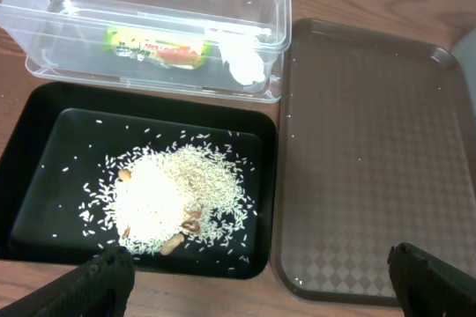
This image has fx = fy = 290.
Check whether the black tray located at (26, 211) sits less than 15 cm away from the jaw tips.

Nope.

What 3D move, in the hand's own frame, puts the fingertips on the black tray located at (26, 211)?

24.1 cm left, 10.7 cm down and 16.8 cm forward.

